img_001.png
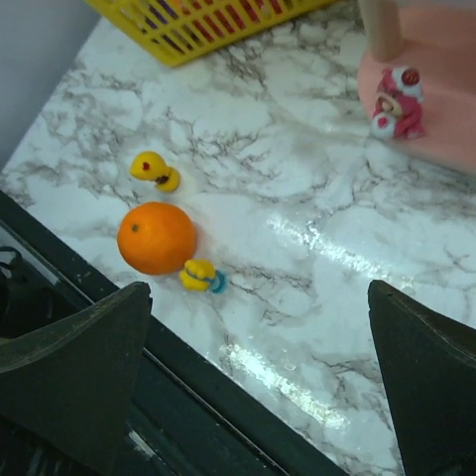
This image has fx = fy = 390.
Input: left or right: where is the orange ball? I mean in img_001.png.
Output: left
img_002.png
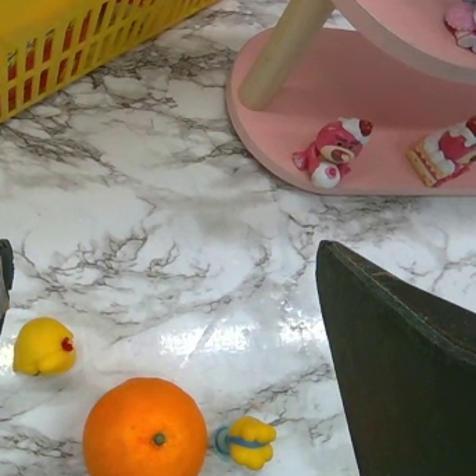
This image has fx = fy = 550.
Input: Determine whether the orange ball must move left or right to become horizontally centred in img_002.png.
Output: right
